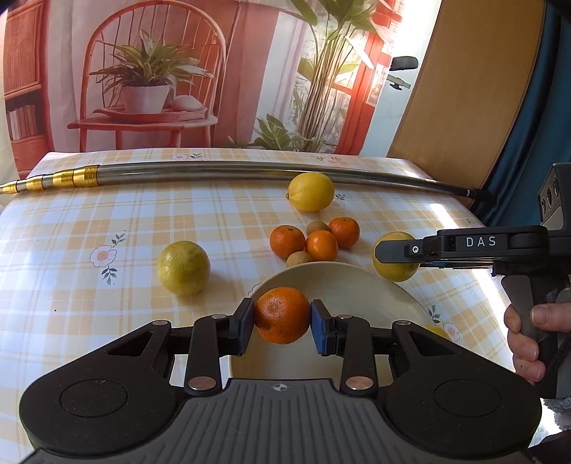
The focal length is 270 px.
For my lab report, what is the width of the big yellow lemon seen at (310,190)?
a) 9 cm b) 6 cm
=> b)
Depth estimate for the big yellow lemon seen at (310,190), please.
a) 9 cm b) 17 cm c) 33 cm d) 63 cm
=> c)
